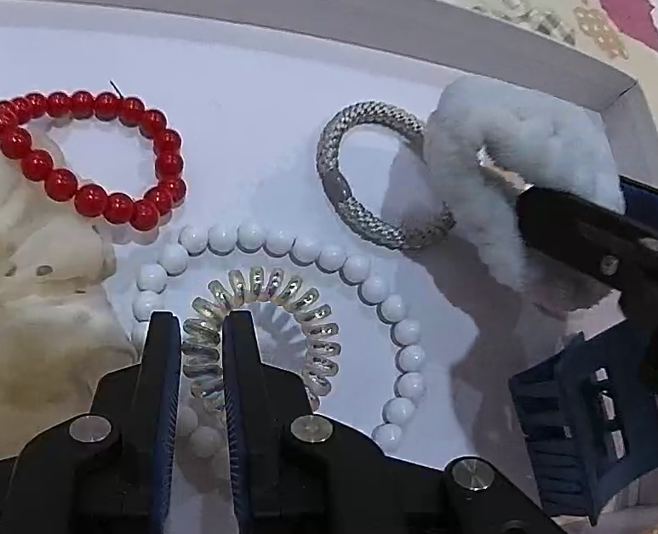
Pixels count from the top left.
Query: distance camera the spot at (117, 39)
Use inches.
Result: around 7.1 inches
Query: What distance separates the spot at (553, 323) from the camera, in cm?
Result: around 20.5 centimeters
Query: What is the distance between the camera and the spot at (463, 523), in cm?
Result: around 6.7 centimeters
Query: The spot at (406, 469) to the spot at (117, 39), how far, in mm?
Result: around 184 millimeters
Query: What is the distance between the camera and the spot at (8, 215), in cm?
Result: around 12.3 centimeters
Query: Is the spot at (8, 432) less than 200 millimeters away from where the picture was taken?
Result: yes
